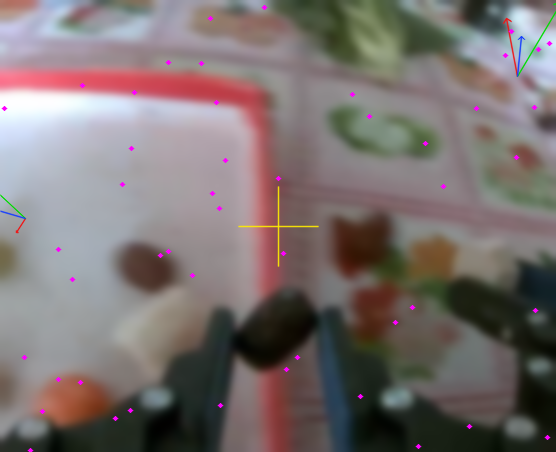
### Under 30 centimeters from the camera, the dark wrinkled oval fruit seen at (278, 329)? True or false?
True.

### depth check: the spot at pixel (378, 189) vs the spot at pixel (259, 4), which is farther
The spot at pixel (259, 4) is farther.

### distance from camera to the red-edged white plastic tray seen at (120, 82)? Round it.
Roughly 23 centimeters.

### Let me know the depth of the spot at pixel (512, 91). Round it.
Around 37 centimeters.

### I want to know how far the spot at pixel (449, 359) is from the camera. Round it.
I'd estimate 20 centimeters.

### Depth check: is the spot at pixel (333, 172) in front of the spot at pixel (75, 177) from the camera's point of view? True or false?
False.

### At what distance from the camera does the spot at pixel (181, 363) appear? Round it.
I'd estimate 9 centimeters.

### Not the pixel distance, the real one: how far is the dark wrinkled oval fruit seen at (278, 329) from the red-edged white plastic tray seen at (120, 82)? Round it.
roughly 19 centimeters

